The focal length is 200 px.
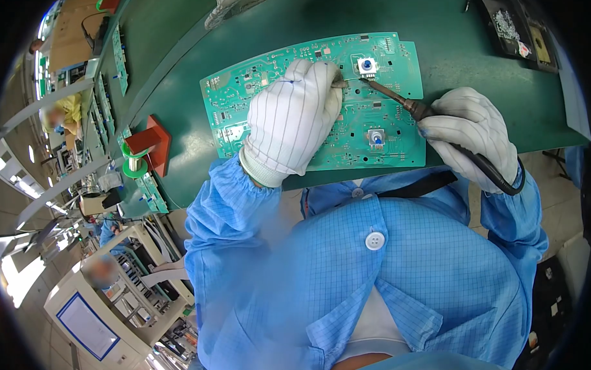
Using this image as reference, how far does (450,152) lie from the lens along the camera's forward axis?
0.482 ft

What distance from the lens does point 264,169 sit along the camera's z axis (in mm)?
199

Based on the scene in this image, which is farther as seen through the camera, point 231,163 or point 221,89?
point 221,89

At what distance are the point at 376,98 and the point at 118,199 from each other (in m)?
1.256

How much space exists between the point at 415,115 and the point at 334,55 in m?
0.111

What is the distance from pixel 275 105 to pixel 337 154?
0.105m

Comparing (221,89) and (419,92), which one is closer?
(419,92)

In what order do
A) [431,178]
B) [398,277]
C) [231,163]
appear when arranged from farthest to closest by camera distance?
1. [431,178]
2. [231,163]
3. [398,277]

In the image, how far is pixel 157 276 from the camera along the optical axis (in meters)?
0.830

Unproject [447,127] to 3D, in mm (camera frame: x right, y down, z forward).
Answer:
(129, -50, 127)

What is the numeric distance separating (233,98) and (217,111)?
34 mm

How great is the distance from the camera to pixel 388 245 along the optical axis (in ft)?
0.581

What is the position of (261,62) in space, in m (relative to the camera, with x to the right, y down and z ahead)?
(-0.043, -0.155, 0.215)

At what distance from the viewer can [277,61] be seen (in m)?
0.210

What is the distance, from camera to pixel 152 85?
32.6 centimetres

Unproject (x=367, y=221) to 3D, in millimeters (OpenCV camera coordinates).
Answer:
(78, 39, 202)

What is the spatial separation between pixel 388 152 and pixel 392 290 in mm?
155

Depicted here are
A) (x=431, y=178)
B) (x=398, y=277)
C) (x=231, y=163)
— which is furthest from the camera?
(x=431, y=178)

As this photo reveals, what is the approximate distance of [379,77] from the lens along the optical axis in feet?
0.605

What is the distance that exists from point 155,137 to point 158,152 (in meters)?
0.045

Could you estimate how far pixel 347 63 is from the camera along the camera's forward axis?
0.189 meters

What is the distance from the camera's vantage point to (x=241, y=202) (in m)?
0.209
